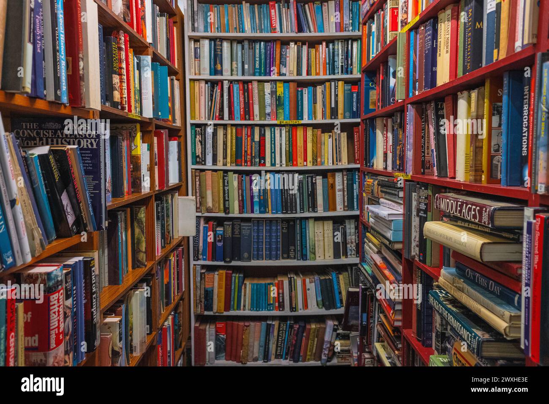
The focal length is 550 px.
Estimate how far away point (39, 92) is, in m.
1.20
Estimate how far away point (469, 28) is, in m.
1.32
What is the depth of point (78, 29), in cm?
131.6
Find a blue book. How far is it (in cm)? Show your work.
Pixel: (511, 127)
Edge pixels: (510, 186), (513, 70)
Size in pixels = √((513 - 510)² + (186 - 70)²) = 116 px
Real size ≈ 25.1 cm
Depth = focal length · real size / size in pixels = 550 · 25.1 / 116 = 119.0 cm
